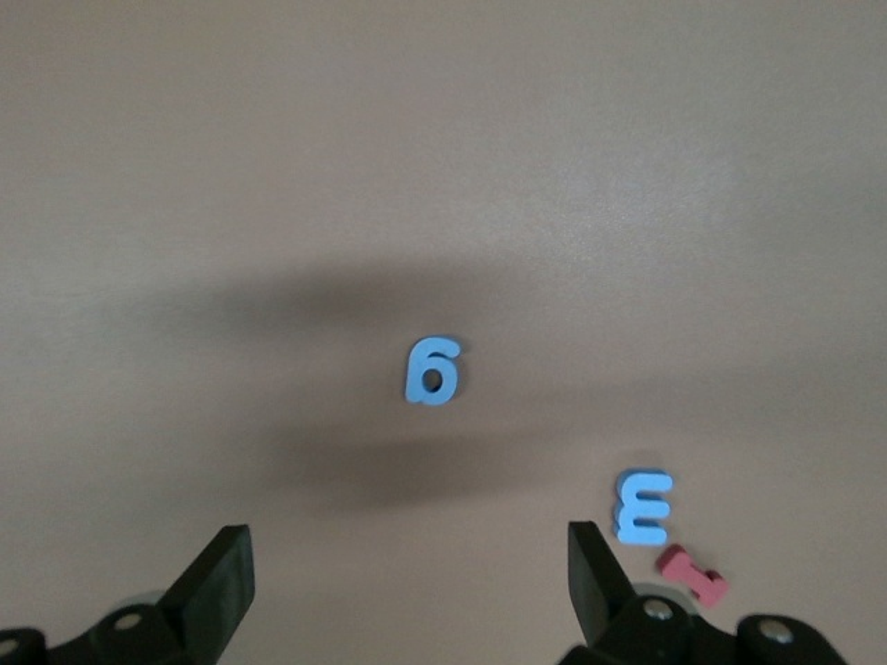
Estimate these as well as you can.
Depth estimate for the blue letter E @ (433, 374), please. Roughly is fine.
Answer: 26 centimetres
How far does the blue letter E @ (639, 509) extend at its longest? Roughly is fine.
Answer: 4 centimetres
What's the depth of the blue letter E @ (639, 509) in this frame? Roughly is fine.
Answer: 26 centimetres
